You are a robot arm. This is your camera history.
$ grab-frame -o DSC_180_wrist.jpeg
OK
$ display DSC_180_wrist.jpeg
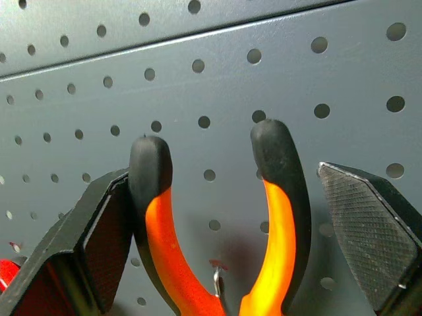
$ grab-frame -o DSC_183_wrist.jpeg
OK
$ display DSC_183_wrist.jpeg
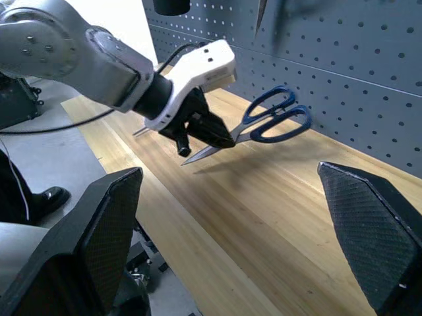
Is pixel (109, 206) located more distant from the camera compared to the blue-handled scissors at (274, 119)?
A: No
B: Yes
A
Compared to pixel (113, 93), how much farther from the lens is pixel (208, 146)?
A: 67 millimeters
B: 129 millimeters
B
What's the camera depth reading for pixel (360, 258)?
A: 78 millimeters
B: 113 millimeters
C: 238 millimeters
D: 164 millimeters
A
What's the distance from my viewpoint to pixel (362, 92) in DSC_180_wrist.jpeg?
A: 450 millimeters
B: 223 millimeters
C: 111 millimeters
C
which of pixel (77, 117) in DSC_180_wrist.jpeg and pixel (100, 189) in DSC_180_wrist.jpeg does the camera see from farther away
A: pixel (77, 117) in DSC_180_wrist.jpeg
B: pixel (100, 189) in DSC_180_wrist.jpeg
A
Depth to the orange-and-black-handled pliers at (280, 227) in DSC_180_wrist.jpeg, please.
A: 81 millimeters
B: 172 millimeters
A
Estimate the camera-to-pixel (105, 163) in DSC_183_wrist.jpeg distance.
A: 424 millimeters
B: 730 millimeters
A
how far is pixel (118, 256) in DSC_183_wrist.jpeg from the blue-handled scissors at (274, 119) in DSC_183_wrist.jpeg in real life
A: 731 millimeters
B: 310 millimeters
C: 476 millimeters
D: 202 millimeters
B
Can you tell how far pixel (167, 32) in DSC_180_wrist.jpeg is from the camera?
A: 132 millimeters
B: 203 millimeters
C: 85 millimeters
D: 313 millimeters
A
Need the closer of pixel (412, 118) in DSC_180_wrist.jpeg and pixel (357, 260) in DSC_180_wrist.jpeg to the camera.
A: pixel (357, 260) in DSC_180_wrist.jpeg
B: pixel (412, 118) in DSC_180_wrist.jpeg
A
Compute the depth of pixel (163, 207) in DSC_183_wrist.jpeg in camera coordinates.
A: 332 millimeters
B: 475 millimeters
A
